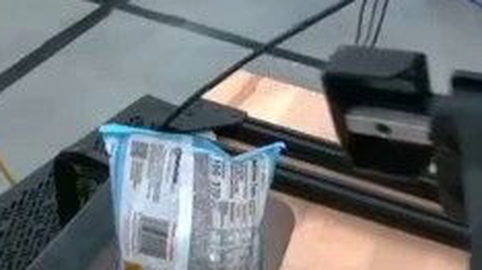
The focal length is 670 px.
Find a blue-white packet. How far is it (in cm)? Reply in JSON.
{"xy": [188, 215], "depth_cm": 45.1}
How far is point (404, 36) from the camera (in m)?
2.784
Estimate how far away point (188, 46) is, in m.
2.505
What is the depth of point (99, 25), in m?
2.527
